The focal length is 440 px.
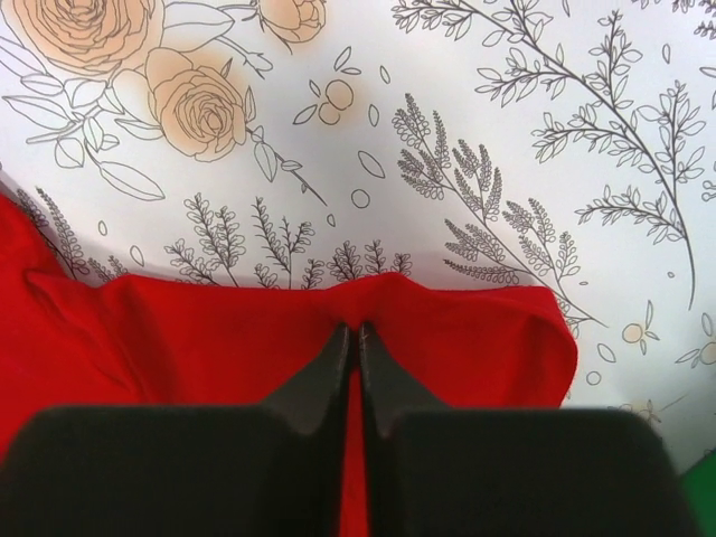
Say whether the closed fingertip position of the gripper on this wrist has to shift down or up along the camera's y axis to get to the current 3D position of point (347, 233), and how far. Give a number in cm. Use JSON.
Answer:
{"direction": "up", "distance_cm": 3.2}

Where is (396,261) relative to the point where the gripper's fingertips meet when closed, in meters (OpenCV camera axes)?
(0.014, -0.023, 0.001)

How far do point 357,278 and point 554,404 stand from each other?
8.5cm

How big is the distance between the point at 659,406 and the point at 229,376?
17.2 centimetres

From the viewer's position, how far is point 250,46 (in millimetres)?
127

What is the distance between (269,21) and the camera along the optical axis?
0.13 meters

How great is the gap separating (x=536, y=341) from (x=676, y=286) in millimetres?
61

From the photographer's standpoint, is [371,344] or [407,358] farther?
[407,358]

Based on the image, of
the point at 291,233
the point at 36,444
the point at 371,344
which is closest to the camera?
the point at 36,444

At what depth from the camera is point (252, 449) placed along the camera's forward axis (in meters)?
0.03

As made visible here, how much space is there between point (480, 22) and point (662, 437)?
18.1 centimetres

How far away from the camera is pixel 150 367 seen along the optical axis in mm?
145

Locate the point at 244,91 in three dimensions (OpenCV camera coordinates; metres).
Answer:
(-0.034, -0.054, 0.130)

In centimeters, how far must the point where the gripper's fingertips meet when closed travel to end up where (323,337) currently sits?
1.1

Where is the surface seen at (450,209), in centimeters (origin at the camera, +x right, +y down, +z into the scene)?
(3.1, -2.1, 14.7)

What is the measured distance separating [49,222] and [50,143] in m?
0.02

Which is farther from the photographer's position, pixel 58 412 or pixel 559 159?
pixel 559 159

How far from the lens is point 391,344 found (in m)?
0.15

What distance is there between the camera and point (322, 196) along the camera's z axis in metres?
0.14

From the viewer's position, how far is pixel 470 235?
15.0 centimetres

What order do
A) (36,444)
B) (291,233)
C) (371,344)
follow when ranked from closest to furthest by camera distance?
(36,444)
(371,344)
(291,233)

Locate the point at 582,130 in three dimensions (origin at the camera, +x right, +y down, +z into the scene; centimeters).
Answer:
(7.4, -4.7, 14.3)

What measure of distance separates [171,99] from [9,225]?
0.06m

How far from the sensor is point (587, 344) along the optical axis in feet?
0.55

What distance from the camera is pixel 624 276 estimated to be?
0.527 feet

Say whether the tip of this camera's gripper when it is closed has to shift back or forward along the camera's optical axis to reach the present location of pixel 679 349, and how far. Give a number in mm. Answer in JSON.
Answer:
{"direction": "forward", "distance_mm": 23}

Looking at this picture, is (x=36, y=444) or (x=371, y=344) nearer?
(x=36, y=444)
